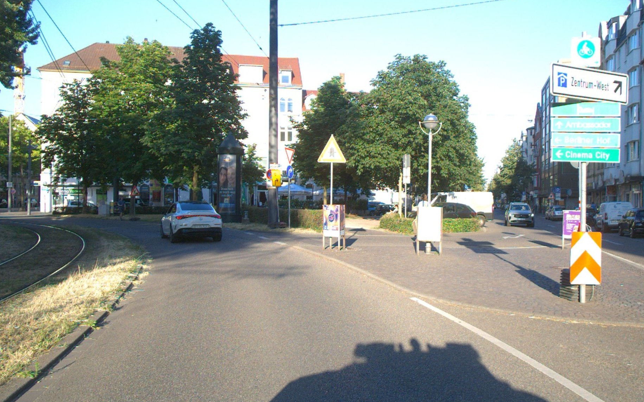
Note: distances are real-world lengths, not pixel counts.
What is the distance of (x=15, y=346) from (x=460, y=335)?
488 cm

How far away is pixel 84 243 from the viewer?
21399 mm

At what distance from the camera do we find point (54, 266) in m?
13.9

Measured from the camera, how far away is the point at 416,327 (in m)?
6.86

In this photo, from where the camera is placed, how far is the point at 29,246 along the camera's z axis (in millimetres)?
20394

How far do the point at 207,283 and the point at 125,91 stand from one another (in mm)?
35578

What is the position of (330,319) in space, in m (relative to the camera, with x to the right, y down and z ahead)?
(0.11, 1.47, 7.38)

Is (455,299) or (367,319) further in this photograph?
(455,299)

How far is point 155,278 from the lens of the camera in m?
11.6

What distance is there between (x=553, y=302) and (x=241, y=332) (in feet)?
15.3

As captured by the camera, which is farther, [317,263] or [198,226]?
[198,226]

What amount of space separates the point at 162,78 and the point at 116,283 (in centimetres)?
3712

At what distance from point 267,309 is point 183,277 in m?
4.02

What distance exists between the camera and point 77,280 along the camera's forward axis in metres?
10.9

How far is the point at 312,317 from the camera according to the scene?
7.58m

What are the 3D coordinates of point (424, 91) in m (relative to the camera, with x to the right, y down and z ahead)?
(5.78, -5.86, 31.79)

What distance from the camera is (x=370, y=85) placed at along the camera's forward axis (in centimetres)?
3521

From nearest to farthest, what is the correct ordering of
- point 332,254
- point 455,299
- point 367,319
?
point 367,319 < point 455,299 < point 332,254

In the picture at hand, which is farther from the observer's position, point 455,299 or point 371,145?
point 371,145

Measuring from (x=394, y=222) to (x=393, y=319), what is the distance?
19.7 meters

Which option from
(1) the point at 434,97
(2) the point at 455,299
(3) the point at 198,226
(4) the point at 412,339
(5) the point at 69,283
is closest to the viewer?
(4) the point at 412,339

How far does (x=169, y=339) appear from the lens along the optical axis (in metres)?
6.54

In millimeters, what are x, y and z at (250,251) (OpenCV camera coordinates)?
(-2201, 1489, 17570)
